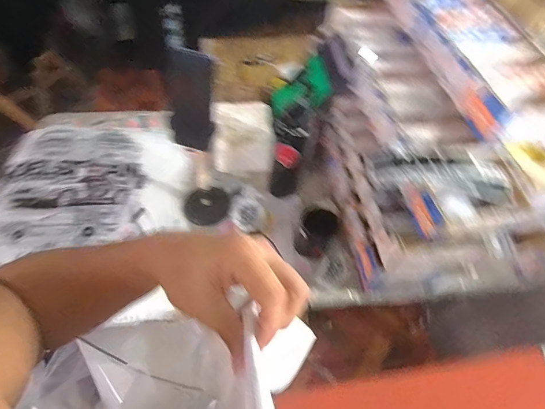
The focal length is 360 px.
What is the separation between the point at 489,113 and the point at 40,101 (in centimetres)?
215.8

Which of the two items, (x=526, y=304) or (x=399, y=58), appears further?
(x=526, y=304)

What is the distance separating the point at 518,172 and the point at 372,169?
25.2 centimetres

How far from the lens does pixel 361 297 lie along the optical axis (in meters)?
0.781

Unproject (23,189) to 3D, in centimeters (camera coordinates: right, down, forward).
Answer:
(-59.1, -3.6, 84.9)

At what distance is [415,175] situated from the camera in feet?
1.832

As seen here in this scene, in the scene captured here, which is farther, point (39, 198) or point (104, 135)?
point (104, 135)

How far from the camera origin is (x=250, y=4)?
155.5 centimetres

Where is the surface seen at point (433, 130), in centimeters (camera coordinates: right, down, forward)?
(28.4, -13.1, 63.9)

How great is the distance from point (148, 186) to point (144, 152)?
0.547ft

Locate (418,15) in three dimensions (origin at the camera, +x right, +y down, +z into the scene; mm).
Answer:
(298, -383, 736)

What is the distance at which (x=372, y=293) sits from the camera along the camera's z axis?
76.8cm

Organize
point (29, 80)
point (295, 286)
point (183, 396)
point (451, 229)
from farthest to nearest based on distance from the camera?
point (29, 80)
point (183, 396)
point (451, 229)
point (295, 286)

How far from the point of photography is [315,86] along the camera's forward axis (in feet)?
2.670

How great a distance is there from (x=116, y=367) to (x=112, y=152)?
530 millimetres

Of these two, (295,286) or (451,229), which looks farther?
(451,229)

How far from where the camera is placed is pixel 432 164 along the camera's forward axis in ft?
1.840

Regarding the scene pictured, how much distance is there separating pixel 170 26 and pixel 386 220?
4.444 ft

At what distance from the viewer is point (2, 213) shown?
810 mm

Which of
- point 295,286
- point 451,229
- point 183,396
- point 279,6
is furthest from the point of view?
point 279,6

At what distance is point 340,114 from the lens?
2.624 feet

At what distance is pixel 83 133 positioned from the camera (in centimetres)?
95.5

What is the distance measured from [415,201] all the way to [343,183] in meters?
0.222
